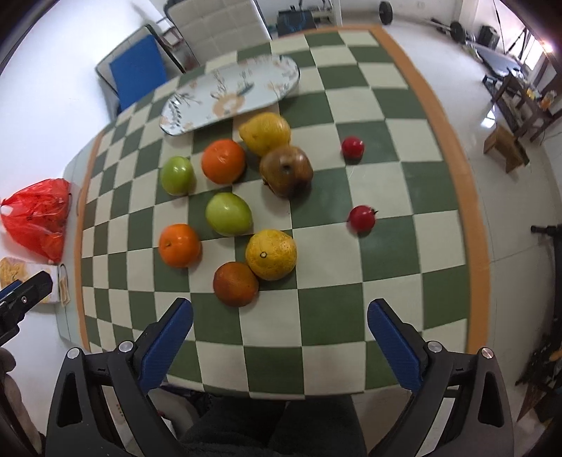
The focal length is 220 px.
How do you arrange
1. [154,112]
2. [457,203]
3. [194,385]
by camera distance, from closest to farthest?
[457,203] < [194,385] < [154,112]

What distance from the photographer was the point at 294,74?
0.918 feet

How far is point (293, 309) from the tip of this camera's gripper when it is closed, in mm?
136

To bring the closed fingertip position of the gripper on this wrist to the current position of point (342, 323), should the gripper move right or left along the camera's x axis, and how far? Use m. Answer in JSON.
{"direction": "right", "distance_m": 0.073}

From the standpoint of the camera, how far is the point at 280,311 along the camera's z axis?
0.258m

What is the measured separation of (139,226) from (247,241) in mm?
221

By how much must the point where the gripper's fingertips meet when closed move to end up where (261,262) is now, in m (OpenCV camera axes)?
(-0.022, -0.010, 0.108)

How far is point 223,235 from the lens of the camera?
0.893 ft

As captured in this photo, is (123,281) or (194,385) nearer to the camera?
(194,385)

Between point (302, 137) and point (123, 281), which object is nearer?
point (302, 137)

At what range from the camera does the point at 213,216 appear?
0.846 feet

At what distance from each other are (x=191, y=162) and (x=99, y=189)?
319 mm

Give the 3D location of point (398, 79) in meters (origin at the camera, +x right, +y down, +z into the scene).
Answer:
(0.207, -0.279, 0.261)

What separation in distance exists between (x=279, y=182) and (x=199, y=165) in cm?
15.6

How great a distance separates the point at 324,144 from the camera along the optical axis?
0.275m

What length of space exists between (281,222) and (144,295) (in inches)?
10.53

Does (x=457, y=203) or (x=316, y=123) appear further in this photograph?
(x=316, y=123)

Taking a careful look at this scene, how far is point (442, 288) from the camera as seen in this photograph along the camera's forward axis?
21.4cm

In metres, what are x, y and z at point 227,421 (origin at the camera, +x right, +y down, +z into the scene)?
(-0.110, 0.382, 0.321)

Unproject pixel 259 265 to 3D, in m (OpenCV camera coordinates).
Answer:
(-0.023, 0.030, 0.239)

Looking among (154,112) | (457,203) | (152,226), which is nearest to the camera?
(457,203)

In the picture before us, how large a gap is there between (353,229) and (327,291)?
80 mm

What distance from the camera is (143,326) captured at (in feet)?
1.006

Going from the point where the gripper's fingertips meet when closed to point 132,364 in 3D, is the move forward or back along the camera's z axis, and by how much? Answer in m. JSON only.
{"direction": "back", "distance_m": 0.069}

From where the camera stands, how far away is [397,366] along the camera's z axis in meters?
0.074

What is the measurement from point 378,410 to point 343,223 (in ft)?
3.331

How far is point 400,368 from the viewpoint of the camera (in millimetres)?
72
